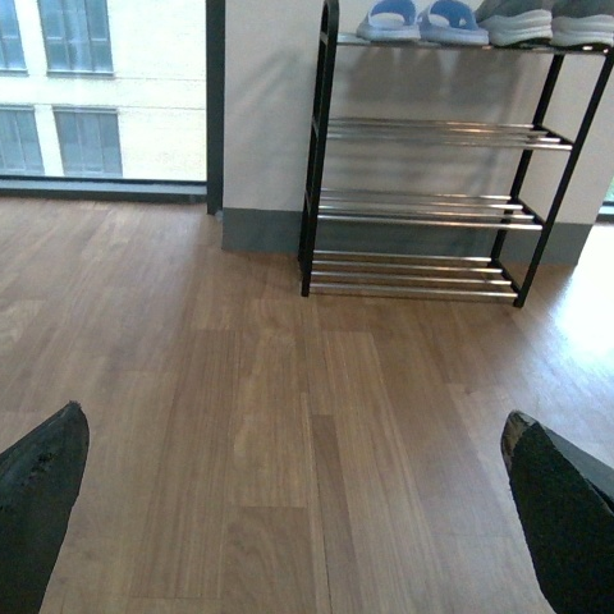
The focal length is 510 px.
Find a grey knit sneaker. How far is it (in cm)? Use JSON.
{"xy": [514, 22], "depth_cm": 88.2}
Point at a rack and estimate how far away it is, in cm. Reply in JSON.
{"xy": [429, 275], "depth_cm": 127.2}
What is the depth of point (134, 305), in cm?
110.9
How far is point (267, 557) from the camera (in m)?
0.617
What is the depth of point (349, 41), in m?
0.959
